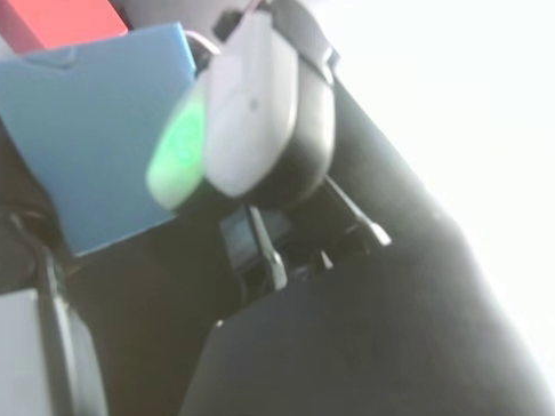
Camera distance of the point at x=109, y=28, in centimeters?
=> It's roughly 31.6 centimeters from the lens.
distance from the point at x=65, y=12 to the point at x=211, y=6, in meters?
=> The distance is about 0.196 meters.
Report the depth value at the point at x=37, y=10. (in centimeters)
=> The depth is 27.9 centimeters.
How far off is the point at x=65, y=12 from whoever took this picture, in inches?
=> Its depth is about 11.6 inches.
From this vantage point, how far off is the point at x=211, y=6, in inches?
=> The depth is 17.7 inches.
